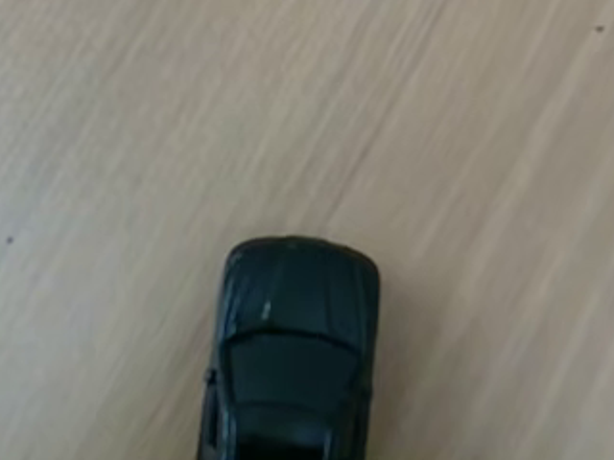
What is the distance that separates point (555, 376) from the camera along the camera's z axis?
0.13m

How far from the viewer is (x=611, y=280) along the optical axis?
134 millimetres

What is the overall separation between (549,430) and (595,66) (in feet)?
0.23

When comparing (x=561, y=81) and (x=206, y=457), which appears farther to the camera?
(x=561, y=81)

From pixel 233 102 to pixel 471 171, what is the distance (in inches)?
1.82

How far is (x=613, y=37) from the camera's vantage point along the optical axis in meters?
0.14

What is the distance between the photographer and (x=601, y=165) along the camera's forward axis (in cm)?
13.8

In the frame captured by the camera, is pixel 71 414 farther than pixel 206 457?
Yes

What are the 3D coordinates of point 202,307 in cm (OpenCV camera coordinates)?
(-1.9, 1.4, 13.5)

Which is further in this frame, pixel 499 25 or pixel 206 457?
pixel 499 25

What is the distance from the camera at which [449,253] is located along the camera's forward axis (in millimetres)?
136

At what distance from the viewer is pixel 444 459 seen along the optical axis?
0.13 m

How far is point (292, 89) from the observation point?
0.467ft

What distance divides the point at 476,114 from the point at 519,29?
0.062 feet

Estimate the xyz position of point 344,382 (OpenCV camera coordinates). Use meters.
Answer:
(0.006, 0.023, 0.110)

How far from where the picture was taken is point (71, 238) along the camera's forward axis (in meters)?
0.14

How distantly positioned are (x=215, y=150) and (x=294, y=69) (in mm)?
21
